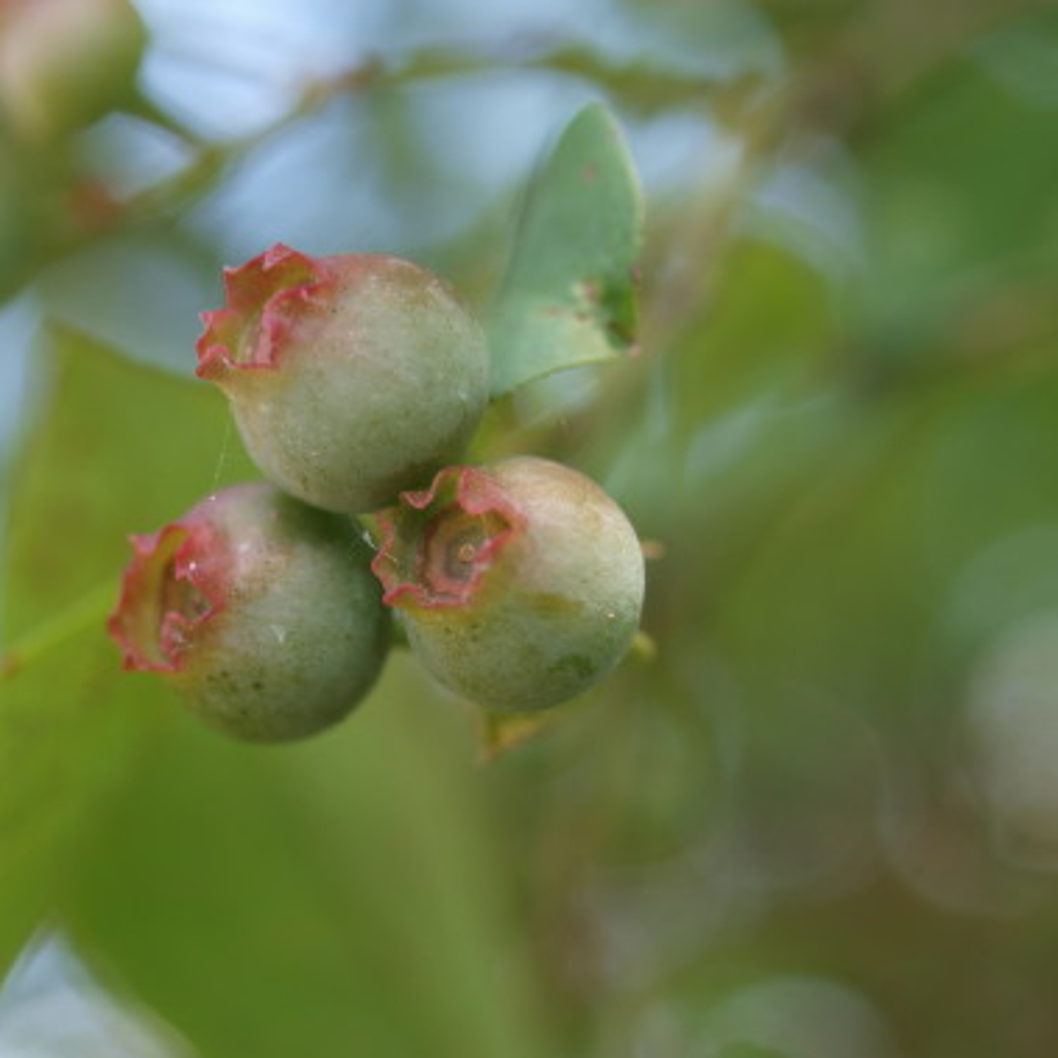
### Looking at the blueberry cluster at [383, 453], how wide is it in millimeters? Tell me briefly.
The blueberry cluster at [383, 453]: about 16 mm.

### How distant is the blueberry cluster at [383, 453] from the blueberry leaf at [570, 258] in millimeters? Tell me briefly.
About 14 mm apart.

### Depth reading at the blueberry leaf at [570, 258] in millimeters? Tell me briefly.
Maybe 111 mm.

